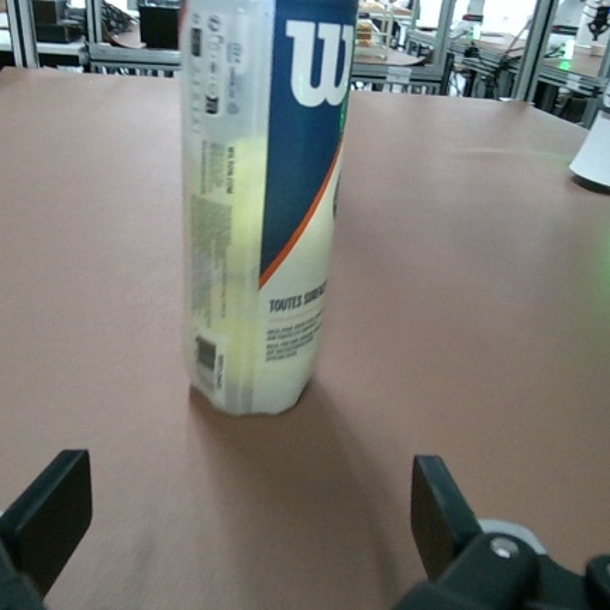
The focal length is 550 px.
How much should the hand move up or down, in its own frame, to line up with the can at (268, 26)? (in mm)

You'd move 150 mm up.

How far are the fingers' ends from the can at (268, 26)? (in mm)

Close to 158 mm.

